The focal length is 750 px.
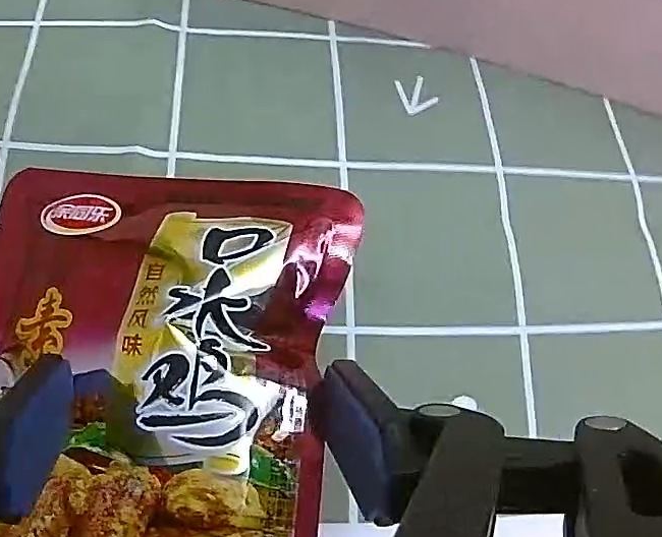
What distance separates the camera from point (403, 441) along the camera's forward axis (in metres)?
0.100

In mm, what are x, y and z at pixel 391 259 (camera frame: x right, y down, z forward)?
(16, -2, 202)

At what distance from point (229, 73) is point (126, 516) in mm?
143

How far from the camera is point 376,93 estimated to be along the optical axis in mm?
226

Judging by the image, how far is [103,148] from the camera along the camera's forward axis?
202 millimetres

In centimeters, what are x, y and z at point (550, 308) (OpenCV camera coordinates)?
(6.0, 1.2, 20.3)

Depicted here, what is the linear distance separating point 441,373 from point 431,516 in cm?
11.6

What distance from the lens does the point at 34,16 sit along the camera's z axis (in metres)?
0.222

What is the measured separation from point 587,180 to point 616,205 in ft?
0.040

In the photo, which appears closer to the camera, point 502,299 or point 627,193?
point 502,299

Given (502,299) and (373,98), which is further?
(373,98)

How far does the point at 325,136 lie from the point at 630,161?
10.0 cm

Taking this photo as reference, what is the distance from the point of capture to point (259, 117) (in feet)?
0.709

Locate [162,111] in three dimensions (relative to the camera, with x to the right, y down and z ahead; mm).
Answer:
(-48, -45, 212)

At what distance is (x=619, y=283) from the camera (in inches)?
8.24

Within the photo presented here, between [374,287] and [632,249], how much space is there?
82 mm

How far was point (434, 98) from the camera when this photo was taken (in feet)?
0.751

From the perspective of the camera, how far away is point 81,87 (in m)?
0.212

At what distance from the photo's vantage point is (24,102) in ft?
0.676

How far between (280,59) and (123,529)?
0.507 ft
